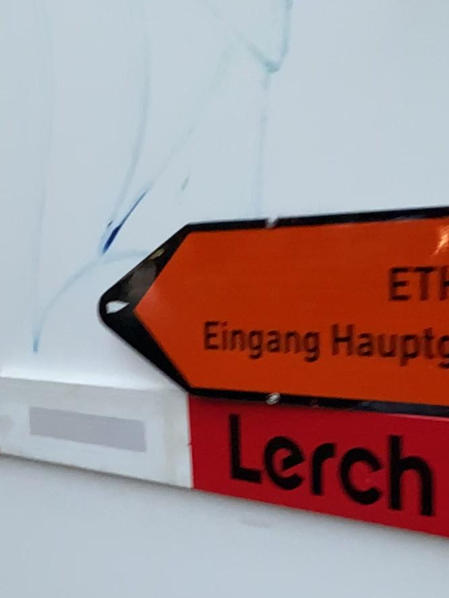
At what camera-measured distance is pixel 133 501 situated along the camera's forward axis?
1.70 metres

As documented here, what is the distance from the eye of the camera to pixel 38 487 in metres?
1.88

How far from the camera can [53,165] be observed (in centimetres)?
178

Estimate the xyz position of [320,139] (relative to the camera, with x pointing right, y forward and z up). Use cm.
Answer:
(12, 138, 20)

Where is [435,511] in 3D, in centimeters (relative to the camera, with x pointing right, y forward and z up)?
(26, 129, -26)

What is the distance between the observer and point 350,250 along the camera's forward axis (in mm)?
1343

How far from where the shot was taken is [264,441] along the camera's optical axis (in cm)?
146

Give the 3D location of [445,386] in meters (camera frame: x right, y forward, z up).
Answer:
(0.26, 1.27, -0.10)

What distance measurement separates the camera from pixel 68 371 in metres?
1.79

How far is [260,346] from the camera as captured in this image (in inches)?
56.9

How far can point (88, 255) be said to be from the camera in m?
1.73

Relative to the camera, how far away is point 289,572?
1465 mm
